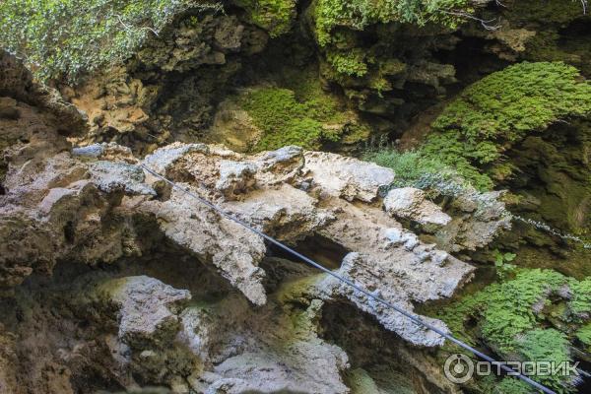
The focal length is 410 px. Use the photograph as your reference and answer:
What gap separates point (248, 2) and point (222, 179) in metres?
3.63

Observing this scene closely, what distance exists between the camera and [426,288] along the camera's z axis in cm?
394

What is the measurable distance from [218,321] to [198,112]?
4.00 meters

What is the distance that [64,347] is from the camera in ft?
8.77

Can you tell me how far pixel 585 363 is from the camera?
201 inches

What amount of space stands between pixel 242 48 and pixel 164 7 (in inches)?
57.3

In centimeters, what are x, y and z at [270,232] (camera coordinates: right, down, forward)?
(-23, 33, 371)

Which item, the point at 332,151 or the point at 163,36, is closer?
the point at 163,36

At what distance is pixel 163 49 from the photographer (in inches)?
219

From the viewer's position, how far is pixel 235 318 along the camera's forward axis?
11.0 ft

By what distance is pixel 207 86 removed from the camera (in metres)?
6.36

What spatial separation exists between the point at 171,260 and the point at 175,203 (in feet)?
1.63

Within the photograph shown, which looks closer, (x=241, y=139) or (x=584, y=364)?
(x=584, y=364)

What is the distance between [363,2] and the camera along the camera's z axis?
548 centimetres

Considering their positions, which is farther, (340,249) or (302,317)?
(340,249)

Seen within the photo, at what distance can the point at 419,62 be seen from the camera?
6629 millimetres

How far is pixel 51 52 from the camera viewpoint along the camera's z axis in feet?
16.8

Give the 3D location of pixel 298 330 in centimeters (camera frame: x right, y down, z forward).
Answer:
(3, 116, 351)

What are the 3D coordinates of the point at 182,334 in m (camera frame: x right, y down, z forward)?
(-0.82, 1.00, 2.95)

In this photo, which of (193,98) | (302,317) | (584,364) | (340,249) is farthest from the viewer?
(193,98)

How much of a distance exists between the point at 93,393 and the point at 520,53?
25.5 ft

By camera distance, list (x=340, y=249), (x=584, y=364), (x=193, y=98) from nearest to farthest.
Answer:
1. (x=340, y=249)
2. (x=584, y=364)
3. (x=193, y=98)

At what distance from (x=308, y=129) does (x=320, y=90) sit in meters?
0.88
